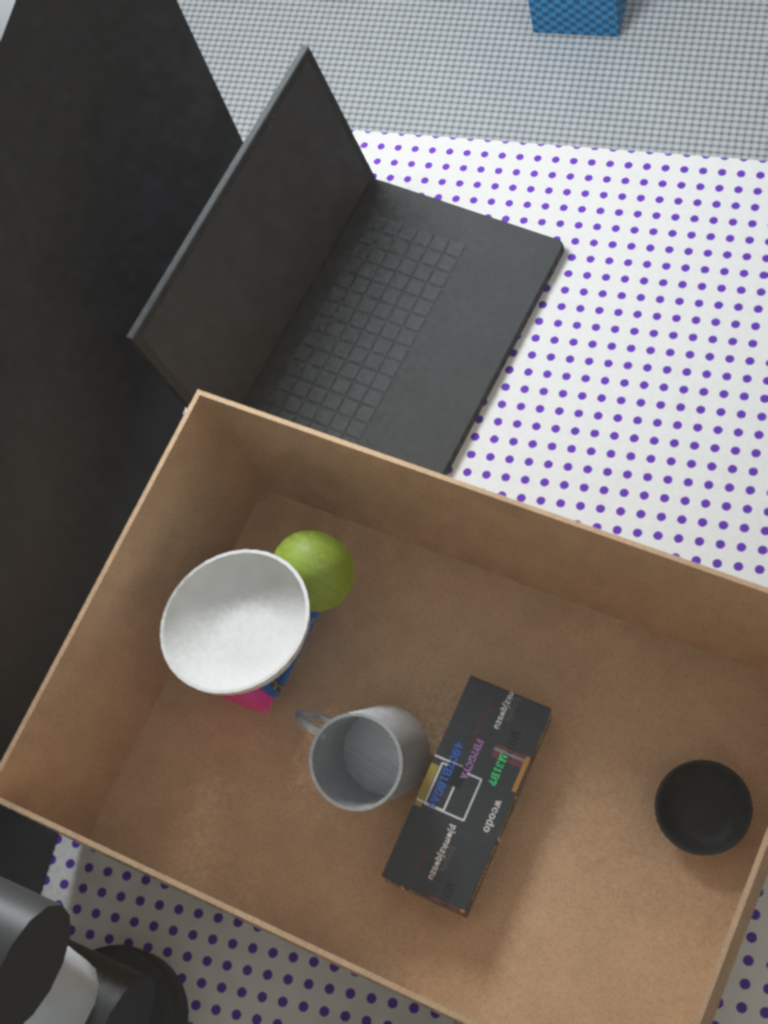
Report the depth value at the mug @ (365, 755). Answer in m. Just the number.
1.46
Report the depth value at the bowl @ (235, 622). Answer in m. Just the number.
1.42
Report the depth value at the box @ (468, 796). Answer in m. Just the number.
1.40
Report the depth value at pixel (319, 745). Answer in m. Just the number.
1.39
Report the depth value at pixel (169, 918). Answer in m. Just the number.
1.46
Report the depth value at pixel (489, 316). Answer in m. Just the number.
1.62
